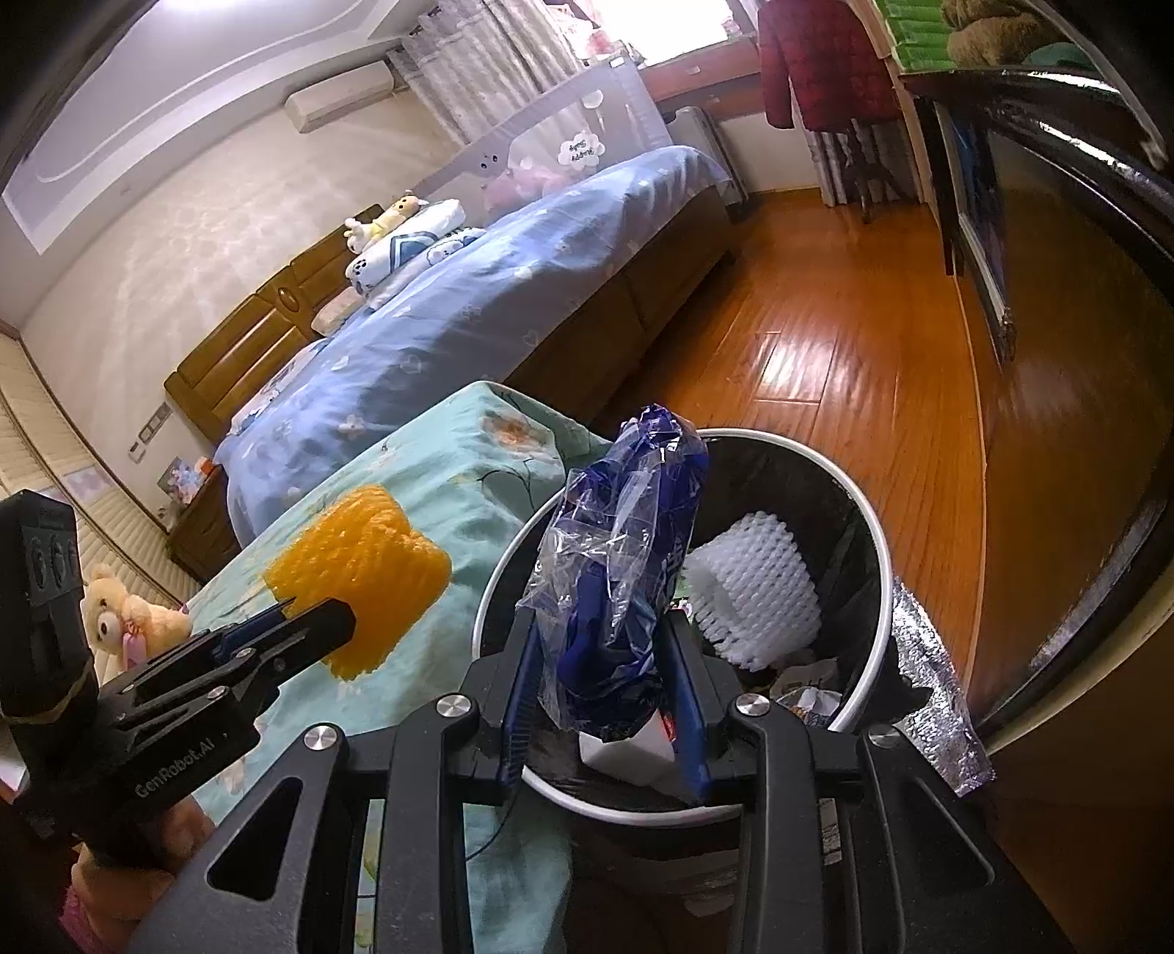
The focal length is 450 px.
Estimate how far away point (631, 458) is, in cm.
12.8
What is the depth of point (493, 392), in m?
0.406
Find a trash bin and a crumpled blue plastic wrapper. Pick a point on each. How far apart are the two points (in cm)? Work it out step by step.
Trash bin: pixel (874, 558), depth ≈ 15.4 cm
Crumpled blue plastic wrapper: pixel (624, 558), depth ≈ 10.5 cm
Offset in the image plane ≈ 10.4 cm
Depth offset = 15.4 − 10.5 = 4.9 cm
Total distance = √(offset in the image plane² + depth offset²) = √(10.4² + 4.9²) = 11.5 cm
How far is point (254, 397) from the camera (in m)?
1.798
